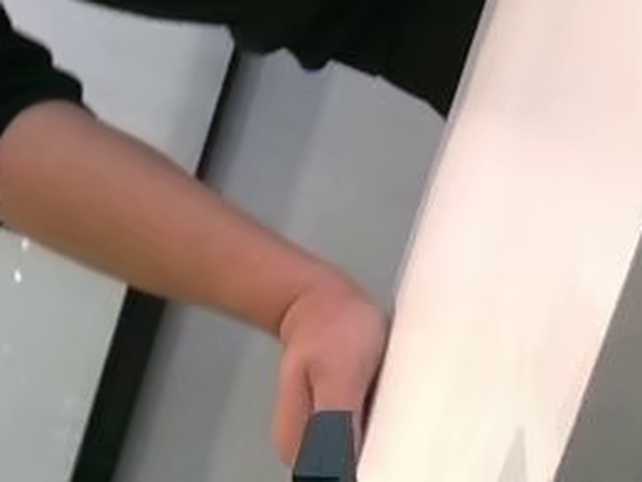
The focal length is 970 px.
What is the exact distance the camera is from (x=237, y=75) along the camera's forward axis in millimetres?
1294

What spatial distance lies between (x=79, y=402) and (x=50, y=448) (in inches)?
2.96

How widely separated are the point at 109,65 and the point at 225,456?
551 mm

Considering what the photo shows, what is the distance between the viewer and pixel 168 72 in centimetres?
128.5

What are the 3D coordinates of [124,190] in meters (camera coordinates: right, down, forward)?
(-0.106, -0.028, 0.556)

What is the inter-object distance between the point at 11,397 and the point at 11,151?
2.878 feet

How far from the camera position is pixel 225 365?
1.37 m

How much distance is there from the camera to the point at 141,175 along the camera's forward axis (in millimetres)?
561

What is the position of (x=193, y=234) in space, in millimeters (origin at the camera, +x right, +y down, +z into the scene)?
(-67, -4, 545)

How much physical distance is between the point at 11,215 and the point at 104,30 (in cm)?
74.9

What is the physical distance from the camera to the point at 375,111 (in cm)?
130.9

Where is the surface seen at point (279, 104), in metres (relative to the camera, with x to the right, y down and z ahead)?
(-0.052, -0.182, 1.305)

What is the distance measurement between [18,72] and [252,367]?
2.729ft

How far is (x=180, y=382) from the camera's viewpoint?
4.499 ft

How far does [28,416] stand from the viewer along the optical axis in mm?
1380

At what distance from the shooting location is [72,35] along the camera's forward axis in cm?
127.8

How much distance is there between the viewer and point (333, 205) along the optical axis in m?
1.33

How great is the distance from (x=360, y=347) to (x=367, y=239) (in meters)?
0.86
